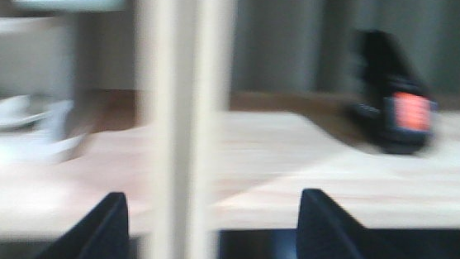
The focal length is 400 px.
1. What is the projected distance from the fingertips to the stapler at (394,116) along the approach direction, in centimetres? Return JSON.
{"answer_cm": 22}
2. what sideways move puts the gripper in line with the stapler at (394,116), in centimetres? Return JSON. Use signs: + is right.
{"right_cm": 16}
